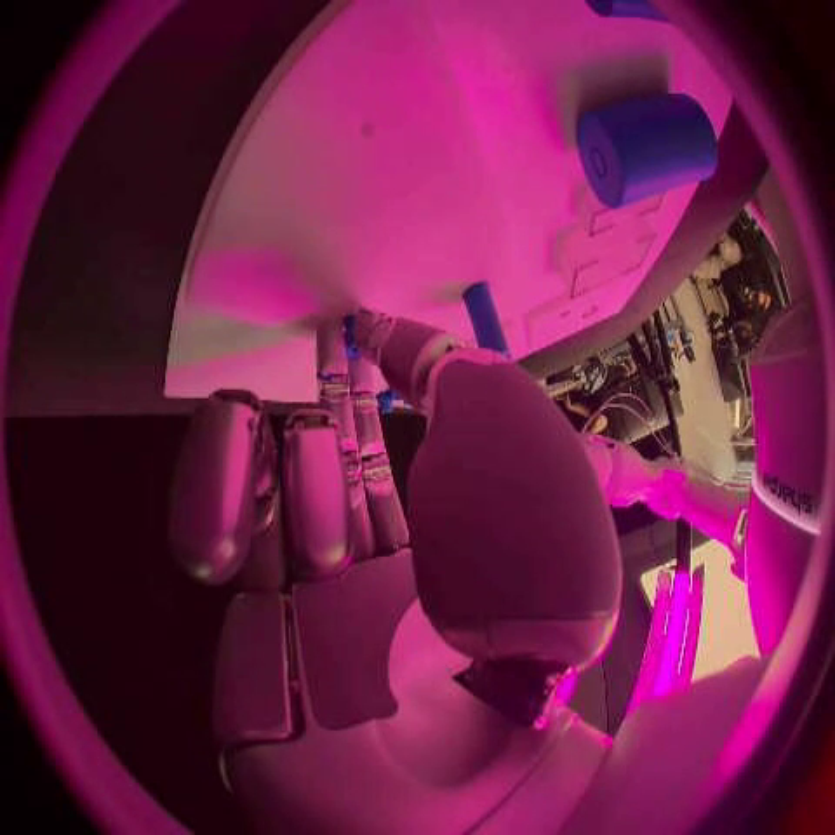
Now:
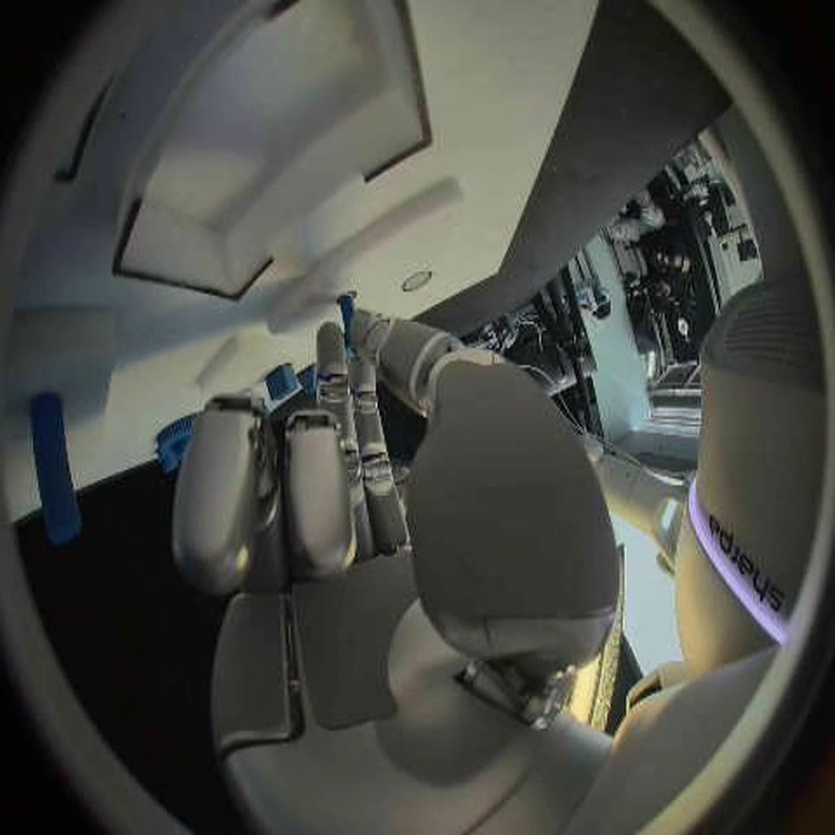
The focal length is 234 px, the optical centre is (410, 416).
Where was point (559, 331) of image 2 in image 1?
[652, 368]
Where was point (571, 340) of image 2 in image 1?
[663, 374]
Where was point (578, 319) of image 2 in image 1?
[668, 358]
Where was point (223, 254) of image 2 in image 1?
[584, 283]
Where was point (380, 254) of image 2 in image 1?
[589, 296]
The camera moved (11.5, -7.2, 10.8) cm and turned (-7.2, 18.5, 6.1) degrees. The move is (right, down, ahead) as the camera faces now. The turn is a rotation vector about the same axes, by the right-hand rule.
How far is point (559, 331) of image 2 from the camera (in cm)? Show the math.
Match in image 1: (652, 368)
Lens distortion: too large to triangulate
Estimated depth ≈ 53.0 cm
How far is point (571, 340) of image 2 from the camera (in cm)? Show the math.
Match in image 1: (663, 374)
Lens distortion: too large to triangulate
Estimated depth ≈ 50.7 cm
